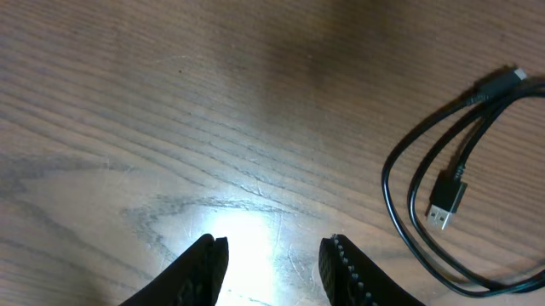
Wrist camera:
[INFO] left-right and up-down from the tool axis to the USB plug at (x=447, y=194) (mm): 115 right, then 32 down
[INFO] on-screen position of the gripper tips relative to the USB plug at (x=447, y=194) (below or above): below
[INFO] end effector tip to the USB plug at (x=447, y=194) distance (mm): 145
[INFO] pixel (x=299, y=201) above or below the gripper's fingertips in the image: above
